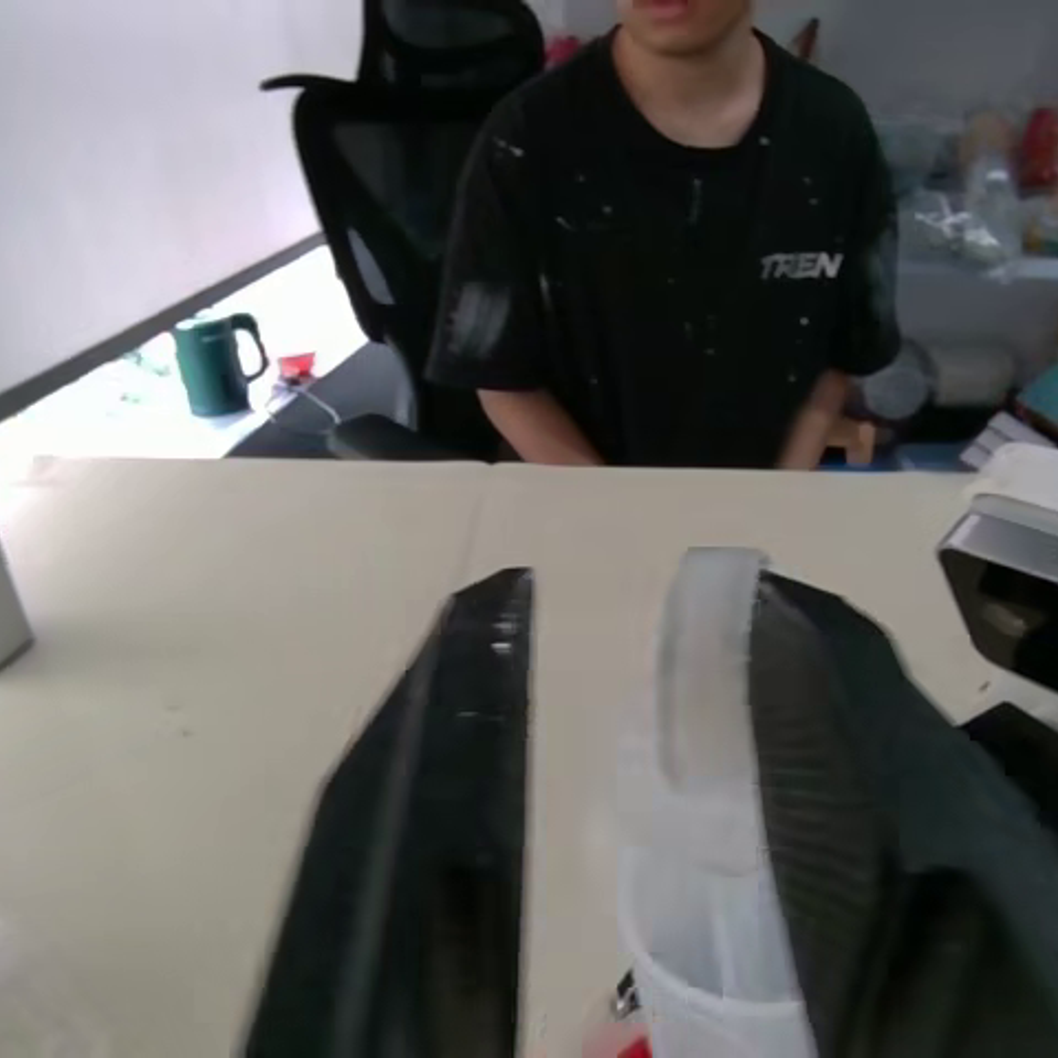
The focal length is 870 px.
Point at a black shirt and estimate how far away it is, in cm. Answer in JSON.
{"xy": [668, 219], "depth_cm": 83.9}
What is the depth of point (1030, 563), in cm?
15.4
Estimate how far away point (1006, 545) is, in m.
0.159
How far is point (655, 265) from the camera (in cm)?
85.0
